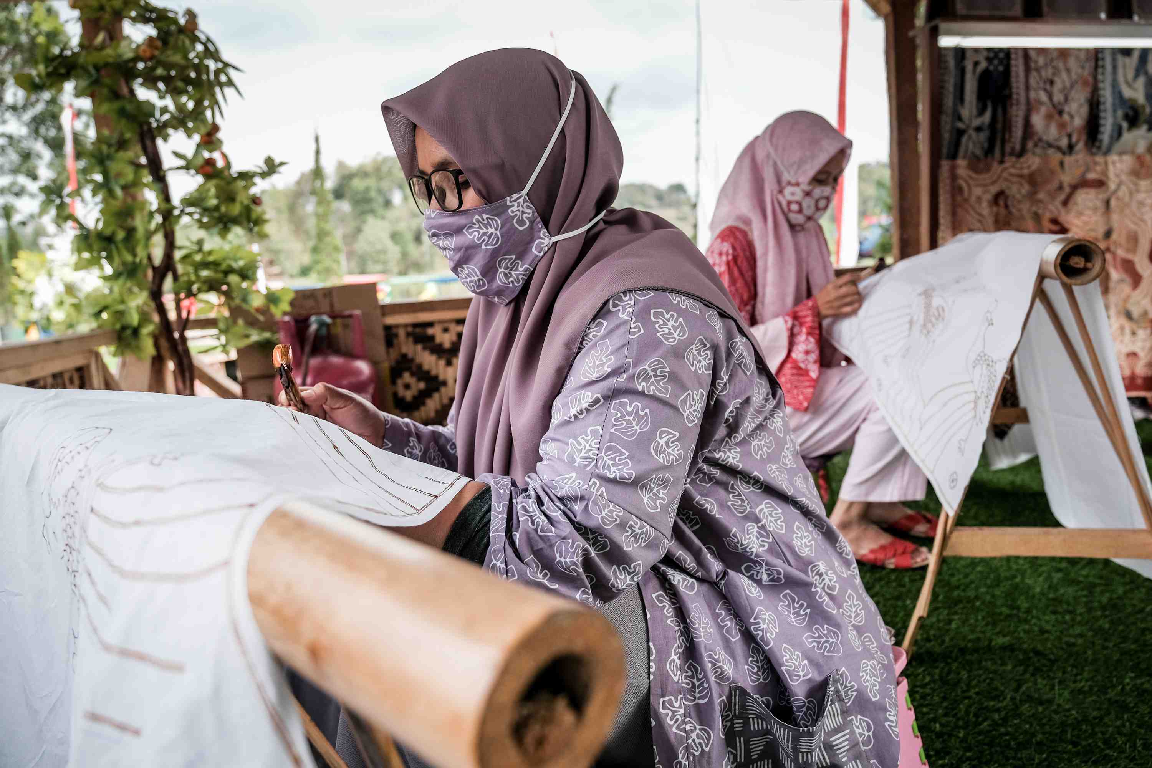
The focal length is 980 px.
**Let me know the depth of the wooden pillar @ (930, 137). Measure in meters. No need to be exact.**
2.68 m

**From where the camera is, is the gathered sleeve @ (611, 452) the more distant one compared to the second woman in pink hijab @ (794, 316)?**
No

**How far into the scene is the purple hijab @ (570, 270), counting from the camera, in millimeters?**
1133 mm

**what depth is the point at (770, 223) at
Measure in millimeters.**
2119 mm

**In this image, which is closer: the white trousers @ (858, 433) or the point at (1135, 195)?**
The white trousers @ (858, 433)

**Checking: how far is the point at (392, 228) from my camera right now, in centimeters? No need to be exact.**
372 cm

